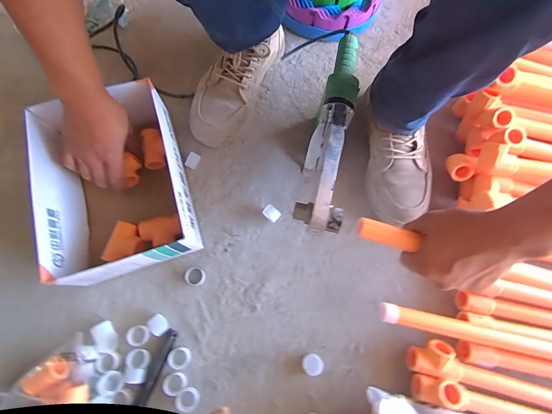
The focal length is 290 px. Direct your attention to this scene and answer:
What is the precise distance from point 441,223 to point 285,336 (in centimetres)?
28.3

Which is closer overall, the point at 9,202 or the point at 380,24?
the point at 9,202

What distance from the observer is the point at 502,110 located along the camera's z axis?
465 millimetres

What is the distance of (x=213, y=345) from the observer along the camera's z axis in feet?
1.483

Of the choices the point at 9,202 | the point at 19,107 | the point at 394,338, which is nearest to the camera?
the point at 394,338

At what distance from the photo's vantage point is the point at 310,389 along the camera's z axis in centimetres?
43.6

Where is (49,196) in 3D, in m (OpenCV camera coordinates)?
(-0.333, -0.016, 0.426)

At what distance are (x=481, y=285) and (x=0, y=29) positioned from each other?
97.9 cm

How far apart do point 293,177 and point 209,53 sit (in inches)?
12.77

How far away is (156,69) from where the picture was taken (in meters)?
0.587

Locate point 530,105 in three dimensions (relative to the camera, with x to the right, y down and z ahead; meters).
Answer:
(0.617, -0.246, 0.703)

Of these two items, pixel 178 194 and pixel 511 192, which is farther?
pixel 511 192

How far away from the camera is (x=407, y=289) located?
0.489 m

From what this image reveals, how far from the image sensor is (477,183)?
482 millimetres

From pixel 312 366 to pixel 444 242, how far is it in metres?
0.265

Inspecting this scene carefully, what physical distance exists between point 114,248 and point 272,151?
12.43 inches

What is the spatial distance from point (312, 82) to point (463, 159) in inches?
12.49

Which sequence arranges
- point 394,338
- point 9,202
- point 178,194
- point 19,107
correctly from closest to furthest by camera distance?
point 178,194 < point 394,338 < point 9,202 < point 19,107

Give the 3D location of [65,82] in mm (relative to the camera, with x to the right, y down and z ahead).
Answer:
(-263, -156, 362)

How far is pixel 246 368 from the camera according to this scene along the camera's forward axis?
1.461ft

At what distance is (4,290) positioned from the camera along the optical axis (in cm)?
46.6

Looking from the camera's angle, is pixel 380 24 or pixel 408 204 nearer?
pixel 408 204

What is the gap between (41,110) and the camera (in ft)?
1.465
